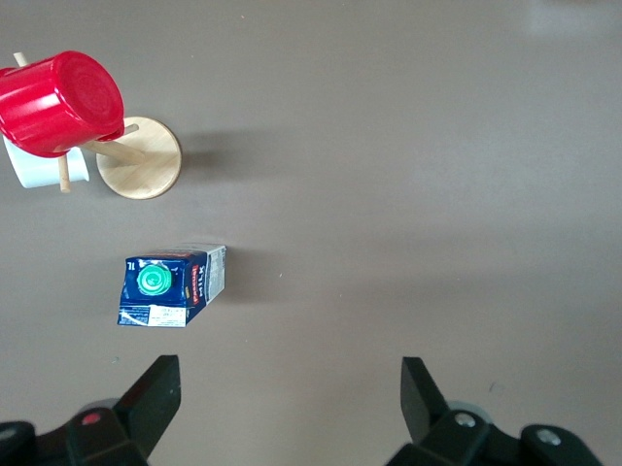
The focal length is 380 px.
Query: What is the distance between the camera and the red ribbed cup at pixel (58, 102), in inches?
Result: About 11.1 inches
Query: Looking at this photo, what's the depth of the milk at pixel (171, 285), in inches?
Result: About 15.8 inches
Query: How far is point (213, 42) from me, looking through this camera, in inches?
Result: About 22.7 inches
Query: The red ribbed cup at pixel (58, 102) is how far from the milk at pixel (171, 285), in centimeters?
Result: About 20.0 centimeters
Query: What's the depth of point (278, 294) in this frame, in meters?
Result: About 0.608 meters
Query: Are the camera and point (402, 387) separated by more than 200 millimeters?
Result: No
